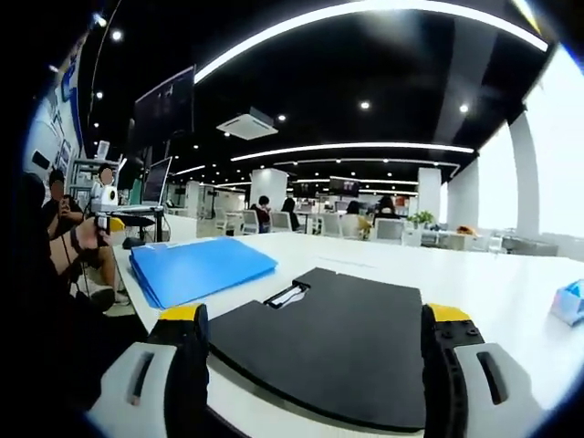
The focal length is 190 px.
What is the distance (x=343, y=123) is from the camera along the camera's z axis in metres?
3.79

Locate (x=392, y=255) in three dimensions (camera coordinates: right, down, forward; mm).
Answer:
(349, 145, 771)

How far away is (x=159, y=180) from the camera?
0.73 meters

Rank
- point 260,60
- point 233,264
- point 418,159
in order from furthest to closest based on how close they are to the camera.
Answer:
1. point 418,159
2. point 260,60
3. point 233,264

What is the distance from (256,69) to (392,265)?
298.2 centimetres

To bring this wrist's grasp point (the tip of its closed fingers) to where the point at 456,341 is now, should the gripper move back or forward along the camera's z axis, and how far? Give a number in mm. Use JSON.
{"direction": "back", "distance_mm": 73}

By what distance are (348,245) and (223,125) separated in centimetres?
363.8

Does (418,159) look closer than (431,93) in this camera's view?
No

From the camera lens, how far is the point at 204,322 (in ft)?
0.29

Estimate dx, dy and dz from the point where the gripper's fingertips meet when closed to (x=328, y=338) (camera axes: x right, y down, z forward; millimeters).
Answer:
(7, 79, 65)

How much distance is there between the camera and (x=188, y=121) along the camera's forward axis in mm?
673

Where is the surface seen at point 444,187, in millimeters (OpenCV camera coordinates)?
(5214, -1332, 6175)

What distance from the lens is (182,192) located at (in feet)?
18.10

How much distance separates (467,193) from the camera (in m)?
4.22

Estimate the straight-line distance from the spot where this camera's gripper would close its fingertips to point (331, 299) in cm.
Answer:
18.2

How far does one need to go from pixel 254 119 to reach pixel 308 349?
12.396 ft

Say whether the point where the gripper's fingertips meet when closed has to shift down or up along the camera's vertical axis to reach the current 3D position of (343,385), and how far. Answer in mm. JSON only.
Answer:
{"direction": "down", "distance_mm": 84}

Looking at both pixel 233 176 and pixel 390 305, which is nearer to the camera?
pixel 390 305

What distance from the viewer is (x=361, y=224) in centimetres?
314.8

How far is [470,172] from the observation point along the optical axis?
157.04 inches

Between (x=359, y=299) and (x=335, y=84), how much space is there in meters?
3.16

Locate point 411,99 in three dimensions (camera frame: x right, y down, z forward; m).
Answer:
(1.714, -2.099, 2.515)

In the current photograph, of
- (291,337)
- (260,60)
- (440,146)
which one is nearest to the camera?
(291,337)

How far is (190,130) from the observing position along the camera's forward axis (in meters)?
0.70

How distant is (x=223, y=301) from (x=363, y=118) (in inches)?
160.61

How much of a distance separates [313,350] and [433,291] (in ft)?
1.13

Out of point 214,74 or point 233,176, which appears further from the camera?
point 233,176
